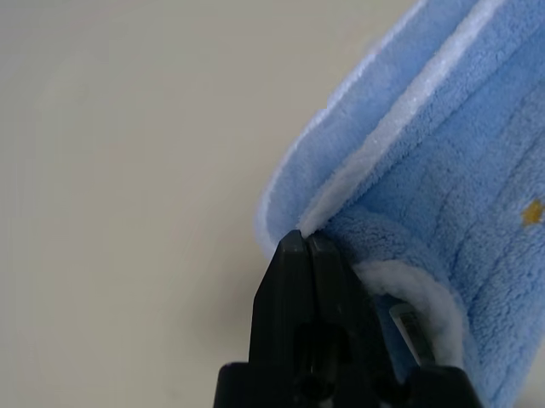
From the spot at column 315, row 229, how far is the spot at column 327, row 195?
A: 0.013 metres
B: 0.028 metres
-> A
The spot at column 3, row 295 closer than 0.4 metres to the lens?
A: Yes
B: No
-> A
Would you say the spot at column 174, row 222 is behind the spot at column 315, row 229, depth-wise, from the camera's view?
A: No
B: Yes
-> B
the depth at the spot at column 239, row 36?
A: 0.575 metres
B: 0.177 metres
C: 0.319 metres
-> B
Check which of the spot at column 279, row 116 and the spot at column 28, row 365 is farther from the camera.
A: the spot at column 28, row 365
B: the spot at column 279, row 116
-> A
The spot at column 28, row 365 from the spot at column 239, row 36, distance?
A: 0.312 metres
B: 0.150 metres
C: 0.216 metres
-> C
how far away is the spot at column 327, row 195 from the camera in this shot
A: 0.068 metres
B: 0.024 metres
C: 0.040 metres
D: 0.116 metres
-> D
